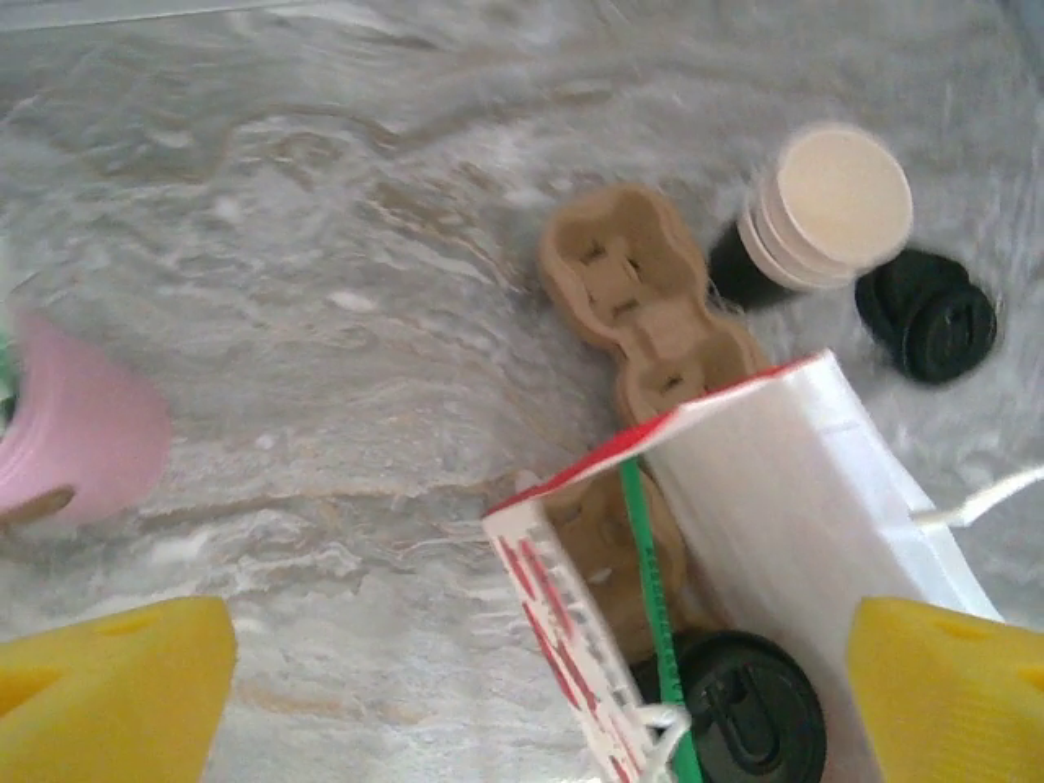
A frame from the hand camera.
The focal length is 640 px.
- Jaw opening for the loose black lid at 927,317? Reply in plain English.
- Approximately 0.081 m.
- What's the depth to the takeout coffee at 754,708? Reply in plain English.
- Depth: 0.305 m.
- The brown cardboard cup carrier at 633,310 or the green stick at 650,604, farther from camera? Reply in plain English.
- The brown cardboard cup carrier, it's more distant.
